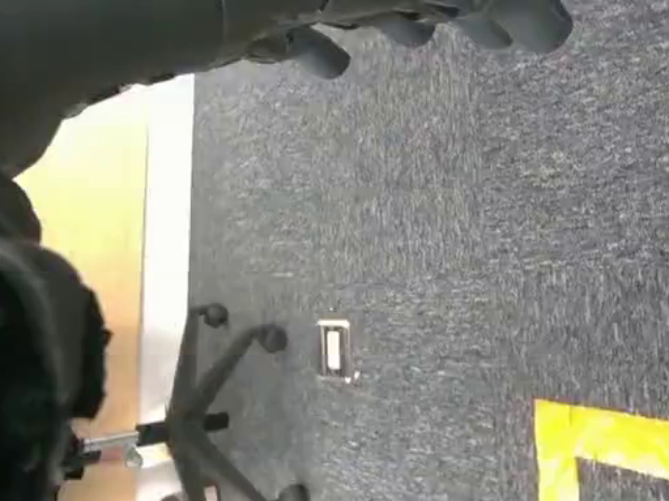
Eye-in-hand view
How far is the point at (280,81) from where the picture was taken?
49.3 in
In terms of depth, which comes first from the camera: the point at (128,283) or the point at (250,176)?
the point at (250,176)
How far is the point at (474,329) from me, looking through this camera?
28.7 in
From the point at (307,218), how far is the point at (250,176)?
11.7 in
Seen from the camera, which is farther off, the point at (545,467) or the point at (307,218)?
the point at (307,218)
